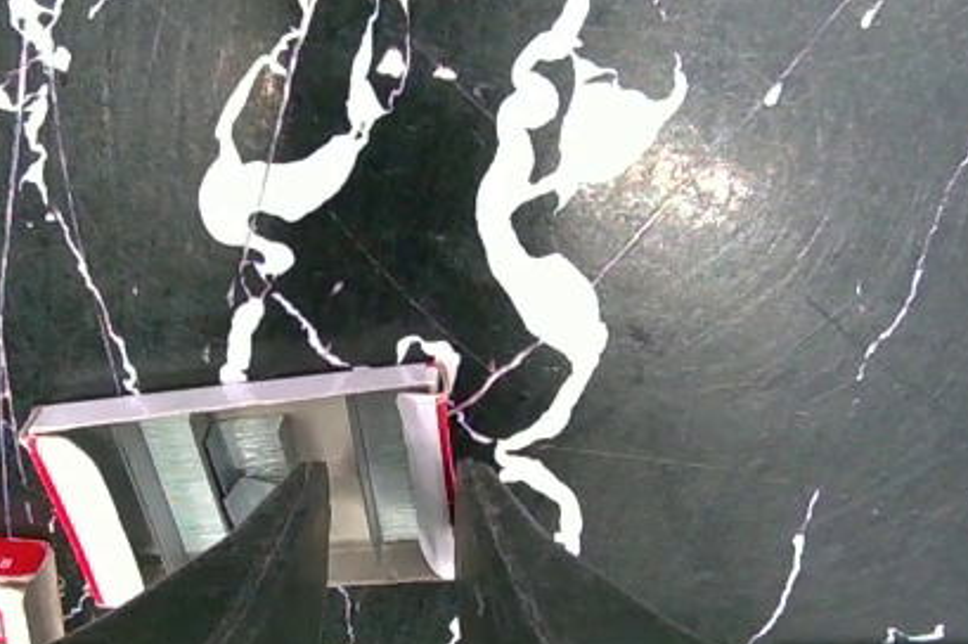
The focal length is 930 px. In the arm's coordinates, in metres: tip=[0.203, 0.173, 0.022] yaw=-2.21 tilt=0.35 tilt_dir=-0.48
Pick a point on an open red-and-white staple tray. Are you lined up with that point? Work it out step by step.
Open red-and-white staple tray: at (230, 410)
Where the gripper would land: (392, 458)
Error right in the image: about -0.027 m
Error up in the image: about 0.009 m
Image right, in the arm's axes = (cos(yaw), sin(yaw)) = (cos(-2.21), sin(-2.21)) = (-0.597, -0.803)
Image up, in the arm's axes = (-sin(yaw), cos(yaw)) = (0.803, -0.597)
Move = error right * image right + error up * image up = -0.027 * (-0.597, -0.803) + 0.009 * (0.803, -0.597) = (0.023, 0.016) m
Target = tip + move = (0.203, 0.173) + (0.023, 0.016) = (0.226, 0.189) m
Length of the move = sqrt(0.023^2 + 0.016^2) = 0.028 m
Lined up (within 0.02 m)? 0.028 >= 0.02, so no
